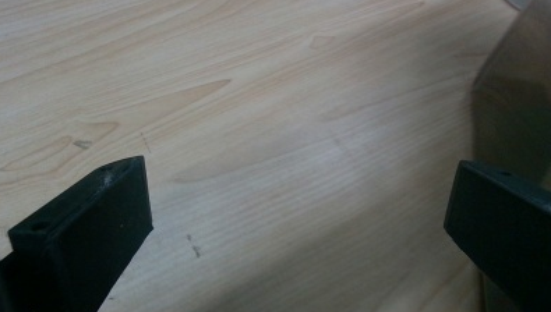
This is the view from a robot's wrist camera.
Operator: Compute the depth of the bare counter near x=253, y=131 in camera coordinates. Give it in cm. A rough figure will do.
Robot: About 17 cm from the camera.
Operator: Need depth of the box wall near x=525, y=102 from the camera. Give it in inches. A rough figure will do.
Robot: It's 8 in away.
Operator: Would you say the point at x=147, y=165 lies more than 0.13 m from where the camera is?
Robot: yes
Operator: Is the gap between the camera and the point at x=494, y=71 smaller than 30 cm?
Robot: yes
